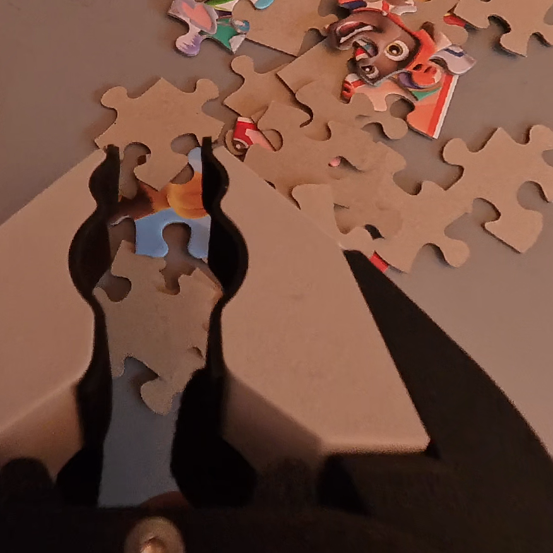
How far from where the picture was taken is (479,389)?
3.21 inches

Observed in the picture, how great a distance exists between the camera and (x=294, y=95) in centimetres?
20.1

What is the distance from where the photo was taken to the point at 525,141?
0.714 feet

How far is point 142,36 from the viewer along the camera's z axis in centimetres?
19.3

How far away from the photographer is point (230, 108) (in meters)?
0.20

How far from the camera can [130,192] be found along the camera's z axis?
0.592 feet
